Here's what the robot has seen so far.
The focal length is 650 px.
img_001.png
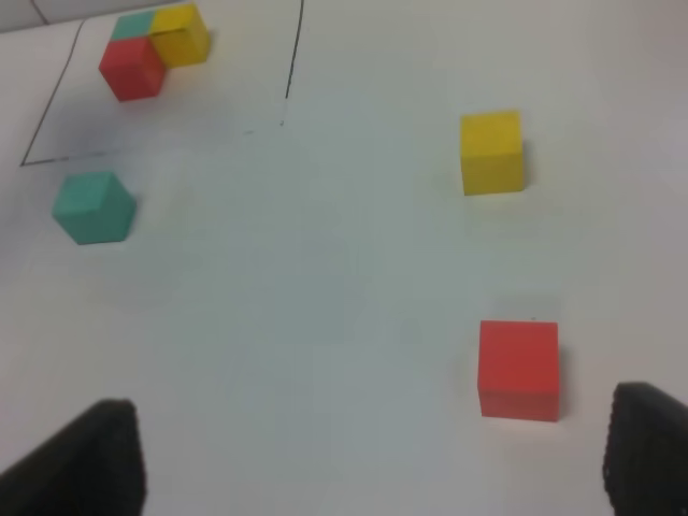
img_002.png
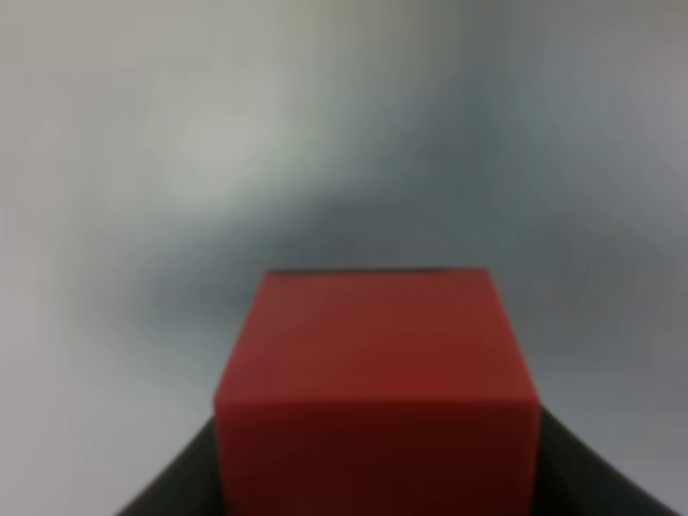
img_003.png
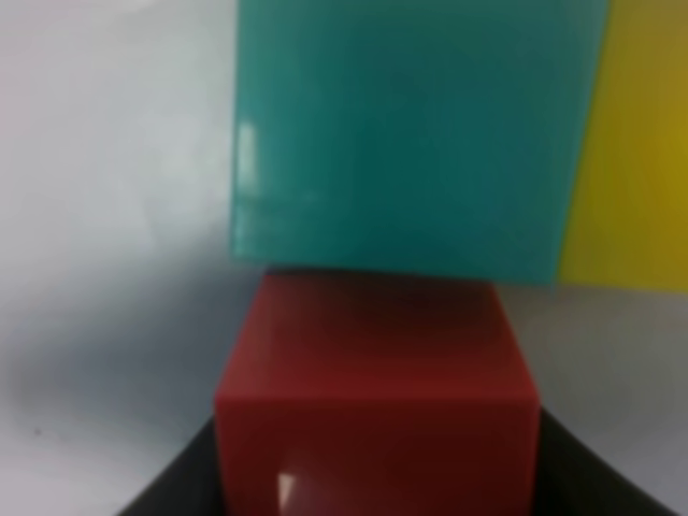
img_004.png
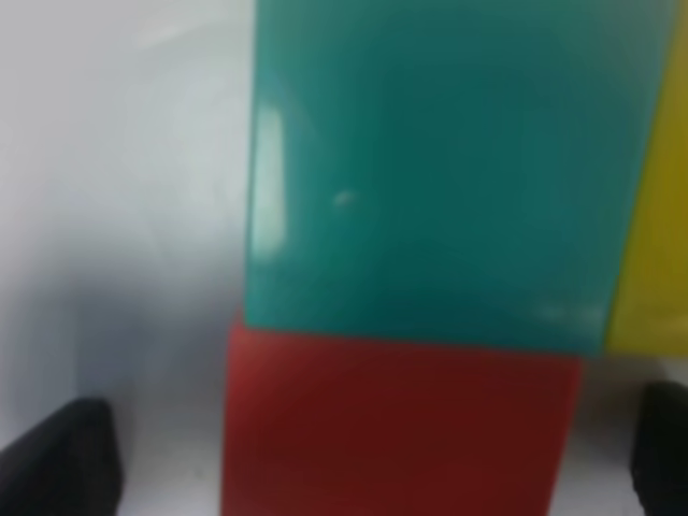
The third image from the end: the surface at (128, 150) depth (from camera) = 14 cm.
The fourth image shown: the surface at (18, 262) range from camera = 11 cm.
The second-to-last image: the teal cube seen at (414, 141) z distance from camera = 9 cm.
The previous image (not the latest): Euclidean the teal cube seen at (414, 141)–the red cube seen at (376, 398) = 4 cm.
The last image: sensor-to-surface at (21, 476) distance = 9 cm.
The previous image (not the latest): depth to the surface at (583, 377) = 14 cm.
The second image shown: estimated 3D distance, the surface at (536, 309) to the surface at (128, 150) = 10 cm.
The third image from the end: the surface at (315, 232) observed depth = 15 cm.
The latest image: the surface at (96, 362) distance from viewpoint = 12 cm.
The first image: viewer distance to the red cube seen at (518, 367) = 31 cm.
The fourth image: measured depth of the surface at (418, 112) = 8 cm.
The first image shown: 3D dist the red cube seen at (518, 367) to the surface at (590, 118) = 21 cm.
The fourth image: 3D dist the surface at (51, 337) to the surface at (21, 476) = 3 cm.
